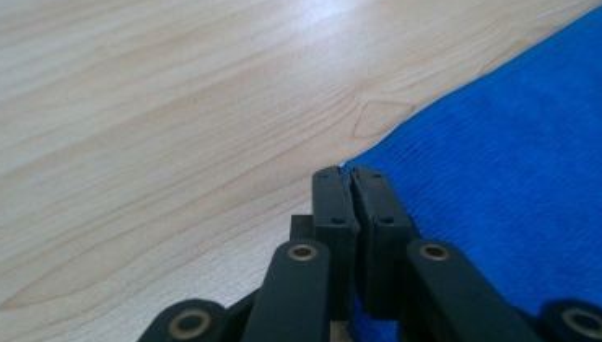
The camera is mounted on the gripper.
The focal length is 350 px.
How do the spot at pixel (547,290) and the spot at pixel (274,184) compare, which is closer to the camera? spot at pixel (547,290)
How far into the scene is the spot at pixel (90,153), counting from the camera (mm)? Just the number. 132
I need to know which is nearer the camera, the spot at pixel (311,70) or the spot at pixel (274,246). spot at pixel (274,246)
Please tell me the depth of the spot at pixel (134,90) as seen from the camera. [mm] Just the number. 147
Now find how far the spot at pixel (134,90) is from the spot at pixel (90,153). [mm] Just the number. 32
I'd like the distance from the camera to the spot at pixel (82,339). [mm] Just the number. 102
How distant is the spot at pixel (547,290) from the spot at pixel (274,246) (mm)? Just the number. 79
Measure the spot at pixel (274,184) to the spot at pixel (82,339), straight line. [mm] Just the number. 73
